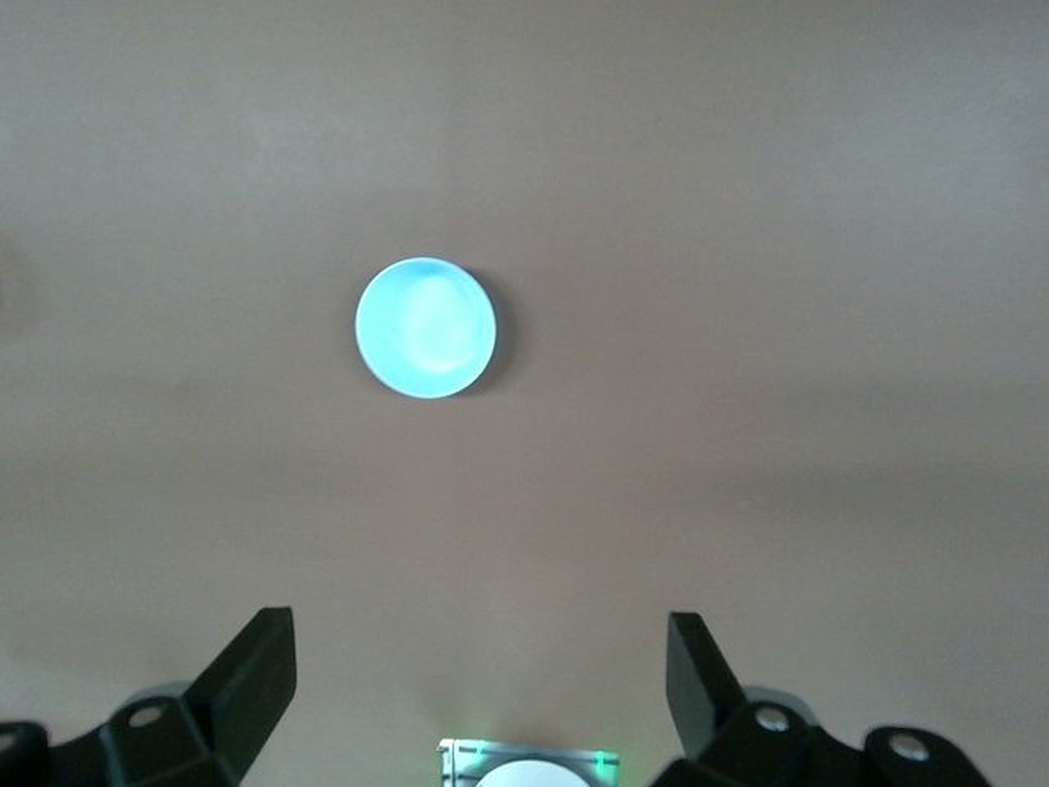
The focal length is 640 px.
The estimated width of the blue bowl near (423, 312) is 12 cm.
